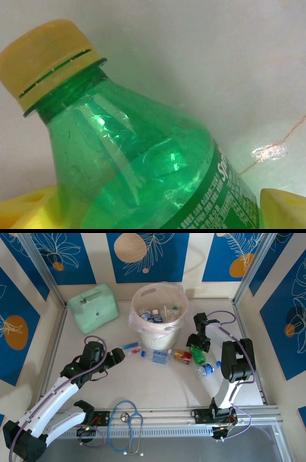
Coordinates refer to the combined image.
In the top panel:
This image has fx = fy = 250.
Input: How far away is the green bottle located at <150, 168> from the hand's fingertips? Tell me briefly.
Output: Around 33 millimeters to the green bottle located at <150, 168>.
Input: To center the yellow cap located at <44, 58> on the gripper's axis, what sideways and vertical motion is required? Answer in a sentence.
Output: Move 34 millimeters to the left and 54 millimeters up.
